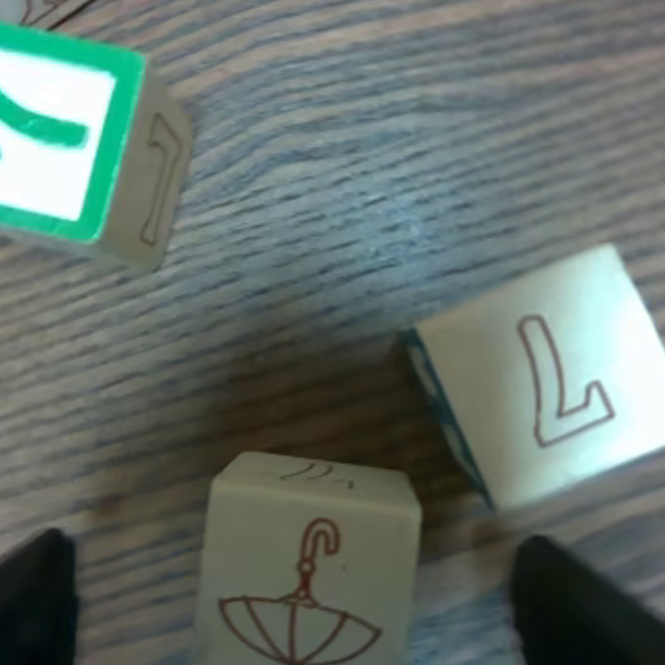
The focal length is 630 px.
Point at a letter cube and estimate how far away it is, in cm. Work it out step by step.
Location: (59, 138)
Edges: (34, 239), (86, 42)
Span in the image = sqrt((86 - 34)^2 + (239 - 42)^2) = 204 px
Actual span ≈ 3.0 cm
Distance = focal length * actual span / span in the image = 630 * 3.0 / 204 = 9.3 cm
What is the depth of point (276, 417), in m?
0.118
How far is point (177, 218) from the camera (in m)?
0.120
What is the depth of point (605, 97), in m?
0.116
